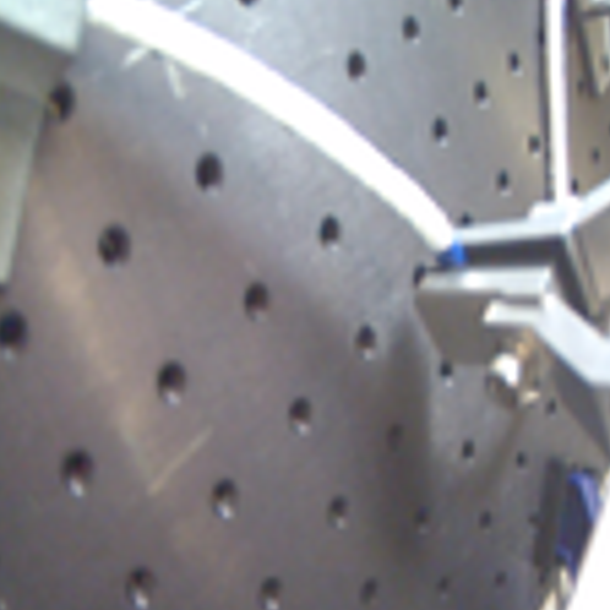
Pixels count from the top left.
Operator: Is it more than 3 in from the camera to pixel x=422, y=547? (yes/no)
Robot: Yes
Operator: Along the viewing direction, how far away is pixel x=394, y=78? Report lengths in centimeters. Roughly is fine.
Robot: 16 cm or so.
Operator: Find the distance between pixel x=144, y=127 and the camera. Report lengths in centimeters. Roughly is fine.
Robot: The depth is 12 cm.
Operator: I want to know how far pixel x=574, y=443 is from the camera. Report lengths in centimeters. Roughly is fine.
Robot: 23 cm from the camera.
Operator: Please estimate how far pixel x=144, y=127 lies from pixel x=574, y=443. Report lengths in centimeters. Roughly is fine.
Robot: Around 20 cm.
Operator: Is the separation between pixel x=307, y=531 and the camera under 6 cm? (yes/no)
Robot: No
